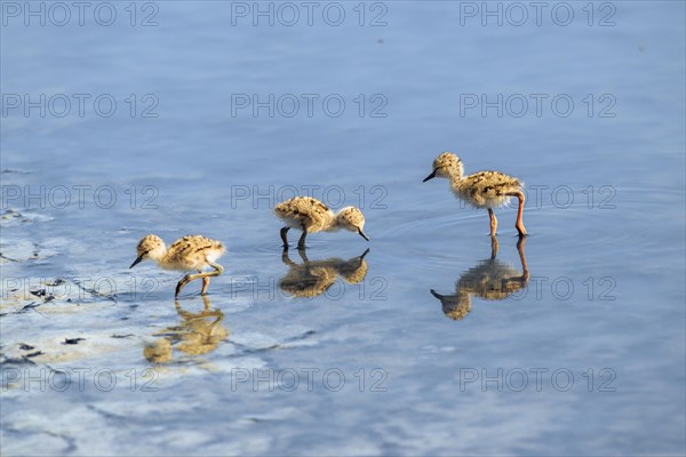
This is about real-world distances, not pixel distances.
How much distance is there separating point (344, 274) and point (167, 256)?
168 cm

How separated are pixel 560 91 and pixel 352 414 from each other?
28.9 feet

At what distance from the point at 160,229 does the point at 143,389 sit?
393 centimetres

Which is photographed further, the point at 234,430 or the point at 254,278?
the point at 254,278

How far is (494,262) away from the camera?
1253 cm

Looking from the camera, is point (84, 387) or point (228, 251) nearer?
point (84, 387)

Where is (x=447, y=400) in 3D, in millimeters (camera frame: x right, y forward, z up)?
(751, 9570, -1236)

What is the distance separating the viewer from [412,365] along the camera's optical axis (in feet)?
33.5

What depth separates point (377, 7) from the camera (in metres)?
20.7

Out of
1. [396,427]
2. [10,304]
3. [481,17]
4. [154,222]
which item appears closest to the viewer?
[396,427]

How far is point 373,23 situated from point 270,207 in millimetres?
6581

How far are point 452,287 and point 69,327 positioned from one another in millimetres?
3372

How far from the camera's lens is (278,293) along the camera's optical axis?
39.3ft

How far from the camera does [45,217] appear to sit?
14102 mm

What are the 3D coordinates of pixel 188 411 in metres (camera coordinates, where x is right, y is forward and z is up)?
(-1.11, 9.51, -1.31)

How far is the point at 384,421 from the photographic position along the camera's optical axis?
927 cm

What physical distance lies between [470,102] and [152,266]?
18.7 feet

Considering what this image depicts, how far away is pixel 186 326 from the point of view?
36.7ft

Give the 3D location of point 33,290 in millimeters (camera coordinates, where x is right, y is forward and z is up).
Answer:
(-2778, 11969, -560)

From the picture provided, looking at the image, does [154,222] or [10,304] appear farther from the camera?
[154,222]

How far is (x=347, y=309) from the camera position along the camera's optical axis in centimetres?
1148

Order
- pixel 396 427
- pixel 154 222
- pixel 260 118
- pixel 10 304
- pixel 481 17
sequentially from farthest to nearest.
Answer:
1. pixel 481 17
2. pixel 260 118
3. pixel 154 222
4. pixel 10 304
5. pixel 396 427

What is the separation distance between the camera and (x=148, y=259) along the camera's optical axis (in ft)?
39.6
